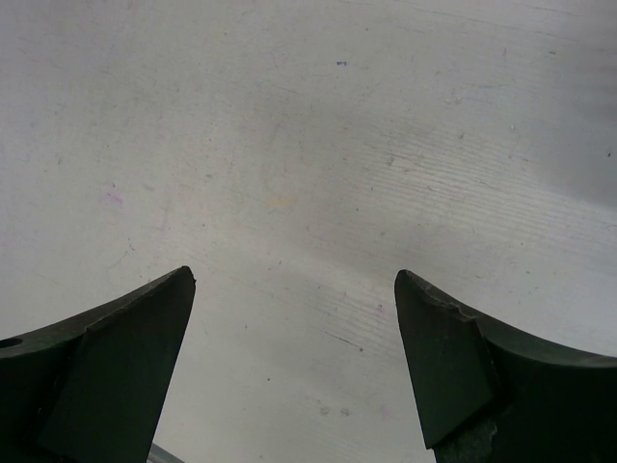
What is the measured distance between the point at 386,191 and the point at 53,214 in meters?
0.307

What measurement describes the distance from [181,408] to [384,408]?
170mm

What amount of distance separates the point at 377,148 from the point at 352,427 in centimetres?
20.0

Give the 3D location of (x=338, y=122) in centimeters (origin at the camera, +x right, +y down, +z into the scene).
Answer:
(2.1, -8.1, 26.6)

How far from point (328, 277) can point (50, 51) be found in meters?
0.329

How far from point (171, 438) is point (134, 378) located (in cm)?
26.6

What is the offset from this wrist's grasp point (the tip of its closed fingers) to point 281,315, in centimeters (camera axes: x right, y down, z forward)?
(-1.4, 4.3, 13.5)

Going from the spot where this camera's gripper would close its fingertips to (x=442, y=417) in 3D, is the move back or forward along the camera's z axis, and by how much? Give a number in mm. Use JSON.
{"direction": "back", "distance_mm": 51}

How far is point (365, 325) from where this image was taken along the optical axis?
266 millimetres

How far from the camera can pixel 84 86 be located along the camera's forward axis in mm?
333

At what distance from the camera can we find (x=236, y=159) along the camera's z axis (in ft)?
0.953

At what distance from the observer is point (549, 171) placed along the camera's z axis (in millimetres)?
227

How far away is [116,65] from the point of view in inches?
12.66

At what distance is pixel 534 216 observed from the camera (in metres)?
0.231

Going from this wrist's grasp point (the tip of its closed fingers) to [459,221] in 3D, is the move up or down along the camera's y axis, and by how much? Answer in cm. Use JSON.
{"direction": "up", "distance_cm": 2.7}

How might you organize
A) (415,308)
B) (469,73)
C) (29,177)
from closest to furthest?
(415,308) < (469,73) < (29,177)

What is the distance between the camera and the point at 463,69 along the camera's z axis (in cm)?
24.0

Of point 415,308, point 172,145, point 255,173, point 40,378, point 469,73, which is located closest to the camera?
point 40,378

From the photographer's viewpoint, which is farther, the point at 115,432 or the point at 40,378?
the point at 115,432

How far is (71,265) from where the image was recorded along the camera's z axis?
0.346m

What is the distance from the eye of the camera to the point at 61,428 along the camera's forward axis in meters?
0.072

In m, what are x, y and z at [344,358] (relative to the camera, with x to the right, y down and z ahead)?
(0.026, 0.087, 0.271)

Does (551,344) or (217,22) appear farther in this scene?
(217,22)

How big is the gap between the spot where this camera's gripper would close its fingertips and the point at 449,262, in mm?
139

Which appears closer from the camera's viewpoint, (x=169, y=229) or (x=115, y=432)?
(x=115, y=432)

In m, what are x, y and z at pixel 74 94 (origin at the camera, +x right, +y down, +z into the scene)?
(-0.211, -0.129, 0.337)

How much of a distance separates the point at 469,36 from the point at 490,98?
4.2 centimetres
